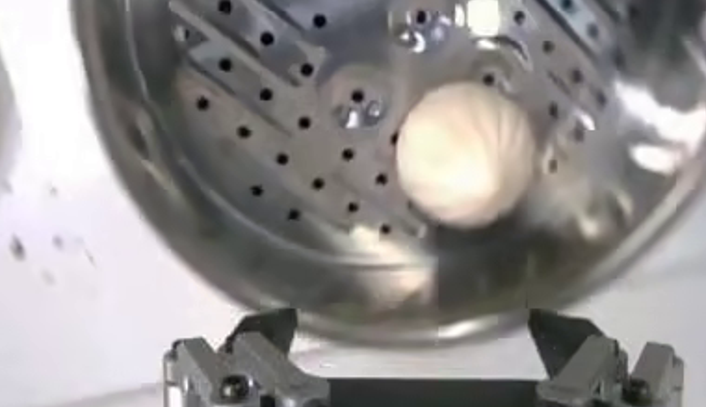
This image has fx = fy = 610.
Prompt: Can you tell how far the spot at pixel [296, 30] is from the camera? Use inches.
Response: ~12.3 inches

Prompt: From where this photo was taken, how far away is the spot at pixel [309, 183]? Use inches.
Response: ~13.5 inches

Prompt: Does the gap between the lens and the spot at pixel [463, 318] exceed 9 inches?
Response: yes

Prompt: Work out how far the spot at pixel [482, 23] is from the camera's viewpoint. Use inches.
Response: ~13.1 inches

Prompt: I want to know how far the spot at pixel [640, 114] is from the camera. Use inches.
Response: ~13.6 inches

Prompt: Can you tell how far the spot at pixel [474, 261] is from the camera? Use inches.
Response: ~13.7 inches

